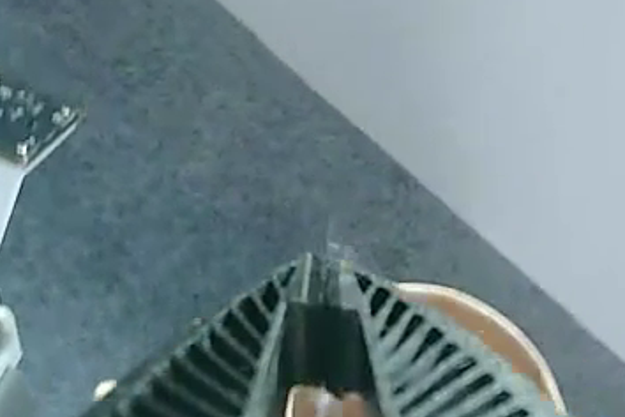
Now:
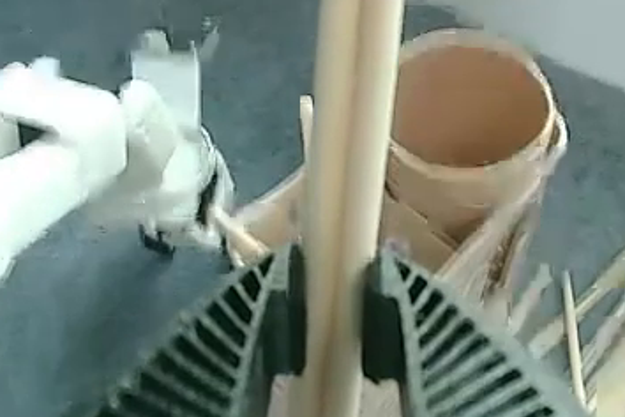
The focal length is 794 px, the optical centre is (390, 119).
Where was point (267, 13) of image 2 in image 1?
[164, 86]
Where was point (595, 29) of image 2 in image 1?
[553, 247]
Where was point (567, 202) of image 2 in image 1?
out of view
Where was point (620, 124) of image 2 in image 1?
[548, 371]
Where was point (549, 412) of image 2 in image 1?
on the gripper
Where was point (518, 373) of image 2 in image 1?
on the gripper
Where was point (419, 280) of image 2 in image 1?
on the gripper
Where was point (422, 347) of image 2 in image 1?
on the gripper
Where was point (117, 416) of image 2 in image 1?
on the gripper
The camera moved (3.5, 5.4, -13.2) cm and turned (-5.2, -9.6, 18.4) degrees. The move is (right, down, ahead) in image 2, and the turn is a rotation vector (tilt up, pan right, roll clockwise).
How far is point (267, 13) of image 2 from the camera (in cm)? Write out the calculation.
Match in image 1: (164, 86)
Lens distortion: small
Without the rotation = (164, 86) rotated by (5.2, 9.6, -18.4) degrees = (290, 67)
Shift in y = 67 - 13 = 54 px
Pixels from centre = 67 - 119 = -52 px
Depth = (focal length * move down - pixels from centre * move ahead) / shift = (794 * 5.4 - (-52) * (-13.2)) / 54 = (4287.6 - 686.4) / 54 = 3601.2 / 54 = 66.7 cm
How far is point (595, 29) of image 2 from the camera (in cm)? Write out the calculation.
Match in image 1: (553, 247)
Lens distortion: small
Without the rotation = (553, 247) rotated by (5.2, 9.6, -18.4) degrees = (717, 98)
Shift in x = 717 - 595 = 122 px
Pixels from centre = 717 - 390 = 327 px
Depth = (focal length * move right - pixels from centre * move ahead) / shift = (794 * 3.5 - 327 * (-13.2)) / 122 = (2779 - (-4316.4)) / 122 = 7095.4 / 122 = 58.2 cm
